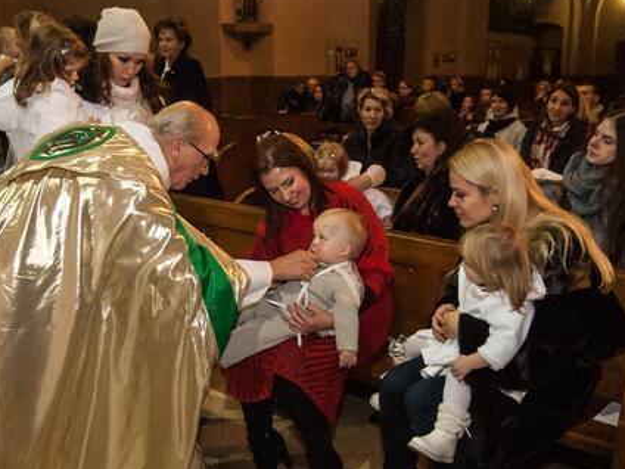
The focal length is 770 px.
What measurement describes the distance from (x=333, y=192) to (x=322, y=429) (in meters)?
0.83

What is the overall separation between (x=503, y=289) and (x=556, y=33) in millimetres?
19904

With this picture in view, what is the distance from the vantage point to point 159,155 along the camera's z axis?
2428mm

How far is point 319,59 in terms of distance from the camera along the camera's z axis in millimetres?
11771

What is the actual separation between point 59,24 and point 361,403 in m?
2.13

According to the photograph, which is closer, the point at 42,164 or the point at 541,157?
the point at 42,164

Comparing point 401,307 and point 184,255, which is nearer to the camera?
point 184,255

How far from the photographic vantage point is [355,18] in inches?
490

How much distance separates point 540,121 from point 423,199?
87.7 inches

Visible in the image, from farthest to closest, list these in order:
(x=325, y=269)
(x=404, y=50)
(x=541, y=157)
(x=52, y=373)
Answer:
1. (x=404, y=50)
2. (x=541, y=157)
3. (x=325, y=269)
4. (x=52, y=373)

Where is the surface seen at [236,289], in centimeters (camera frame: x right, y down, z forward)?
(-22, 16, 226)

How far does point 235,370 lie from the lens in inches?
105

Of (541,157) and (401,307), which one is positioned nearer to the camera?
(401,307)

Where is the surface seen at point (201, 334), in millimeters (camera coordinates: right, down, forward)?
(-317, 283, 2164)

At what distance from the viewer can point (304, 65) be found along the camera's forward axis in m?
11.5

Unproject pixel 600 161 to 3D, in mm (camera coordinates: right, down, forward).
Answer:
(1104, -278, 2983)

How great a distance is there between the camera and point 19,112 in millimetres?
3157

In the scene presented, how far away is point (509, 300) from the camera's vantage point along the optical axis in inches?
80.5

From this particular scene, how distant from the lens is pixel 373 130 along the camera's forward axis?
4481 mm

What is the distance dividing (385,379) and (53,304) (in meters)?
1.05

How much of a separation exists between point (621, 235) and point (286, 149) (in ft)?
4.18

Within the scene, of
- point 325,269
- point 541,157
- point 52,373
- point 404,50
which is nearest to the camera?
point 52,373

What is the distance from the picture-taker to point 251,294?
2.41 meters
